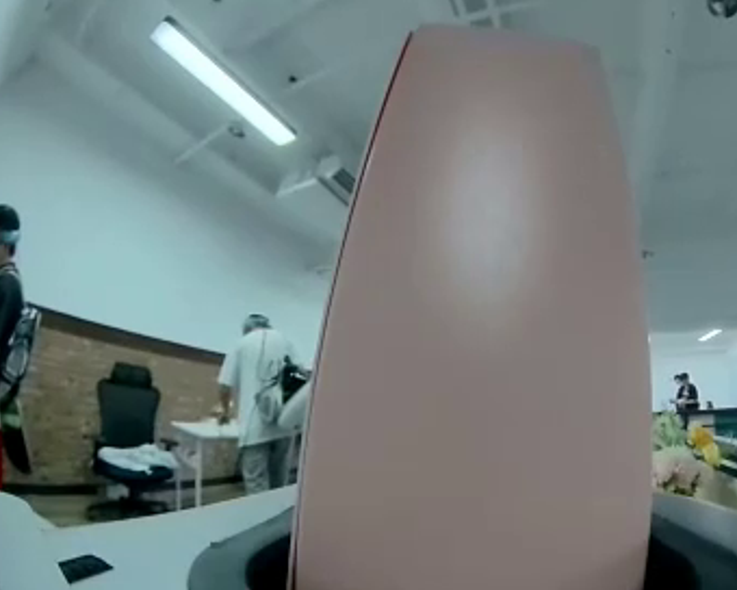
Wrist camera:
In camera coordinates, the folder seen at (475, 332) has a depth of 0.058 m.
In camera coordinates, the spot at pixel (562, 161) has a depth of 0.068 m.
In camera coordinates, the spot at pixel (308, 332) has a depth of 4.439 m.
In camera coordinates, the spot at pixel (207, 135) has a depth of 3.049 m.
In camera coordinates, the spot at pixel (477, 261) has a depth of 0.062 m.
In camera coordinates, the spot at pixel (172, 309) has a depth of 3.186 m.
